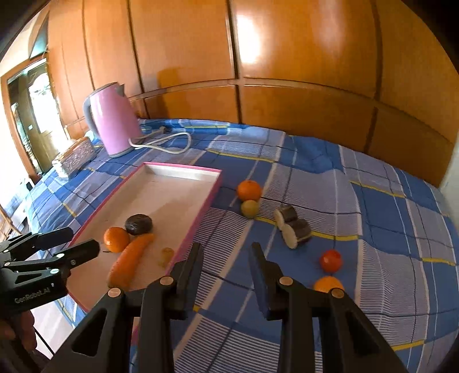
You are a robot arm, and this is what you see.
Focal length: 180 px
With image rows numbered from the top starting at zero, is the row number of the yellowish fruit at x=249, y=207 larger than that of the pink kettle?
yes
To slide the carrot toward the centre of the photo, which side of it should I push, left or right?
left
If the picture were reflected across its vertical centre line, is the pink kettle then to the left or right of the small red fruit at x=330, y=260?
right
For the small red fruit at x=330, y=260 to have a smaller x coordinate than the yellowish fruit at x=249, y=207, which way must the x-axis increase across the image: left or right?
left
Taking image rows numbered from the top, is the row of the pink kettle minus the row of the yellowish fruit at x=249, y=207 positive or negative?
negative
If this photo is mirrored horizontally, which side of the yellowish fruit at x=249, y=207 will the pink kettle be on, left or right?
right
